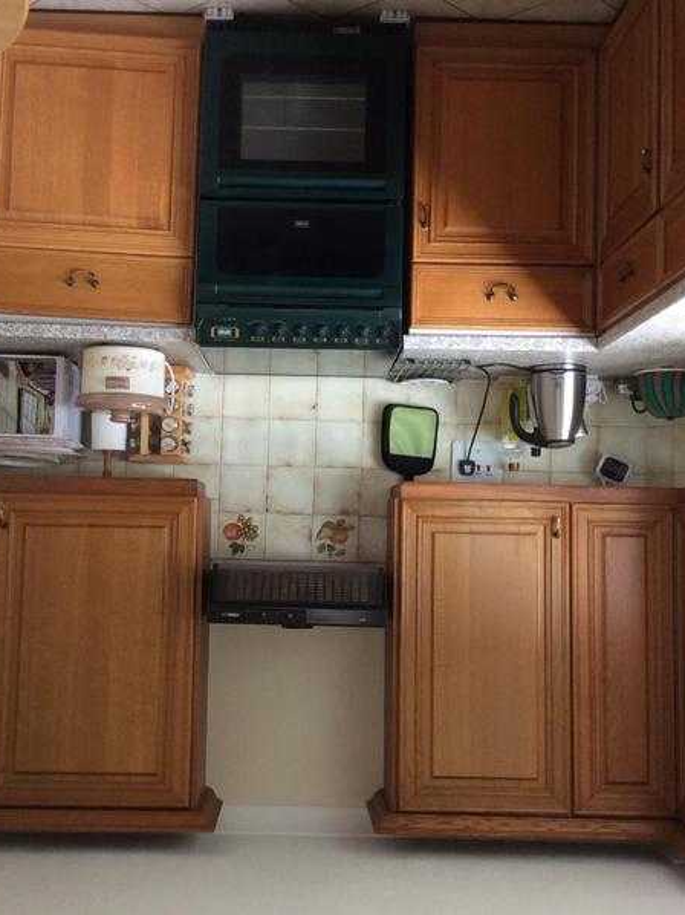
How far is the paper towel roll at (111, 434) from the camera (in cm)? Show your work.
Endpoints: (109, 411), (109, 452)
True span: about 11.7 cm
Apparent span = 452 - 411 = 41 px
Focal length: about 920 px
Distance from the camera = focal length * true span / apparent span = 920 * 11.7 / 41 = 262.5 cm
